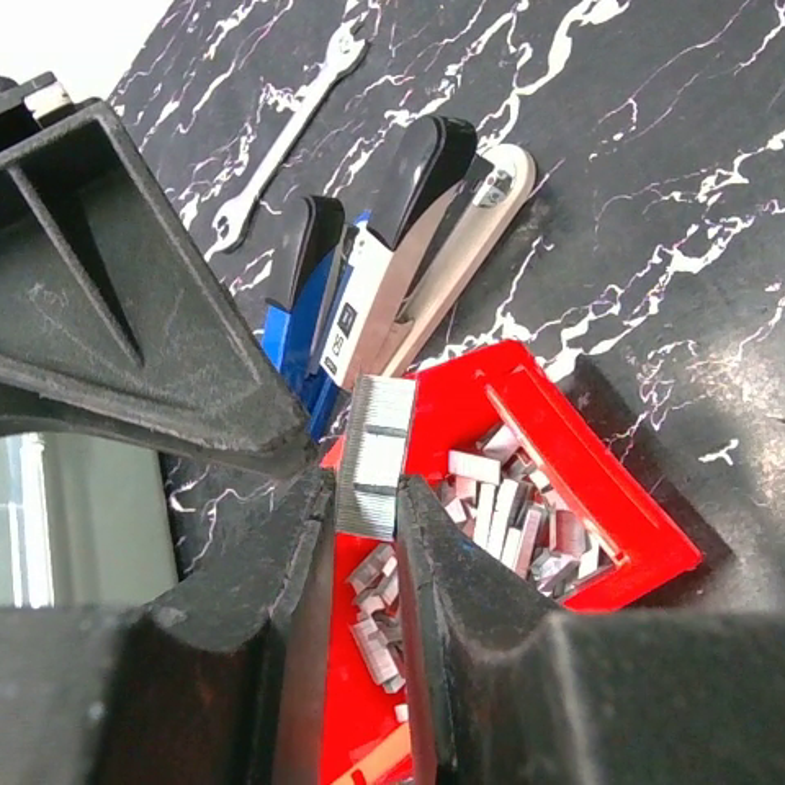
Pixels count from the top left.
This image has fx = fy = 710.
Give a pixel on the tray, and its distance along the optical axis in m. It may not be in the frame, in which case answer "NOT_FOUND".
column 635, row 530, 0.255 m
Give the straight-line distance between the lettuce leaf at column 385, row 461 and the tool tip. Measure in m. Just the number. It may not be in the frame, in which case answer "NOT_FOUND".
NOT_FOUND
